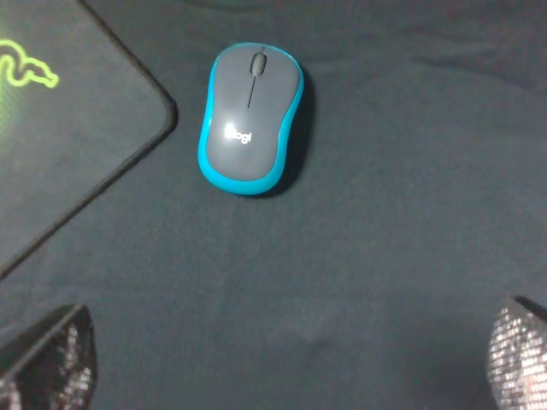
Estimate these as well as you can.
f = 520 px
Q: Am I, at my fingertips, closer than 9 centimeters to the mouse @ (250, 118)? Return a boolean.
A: false
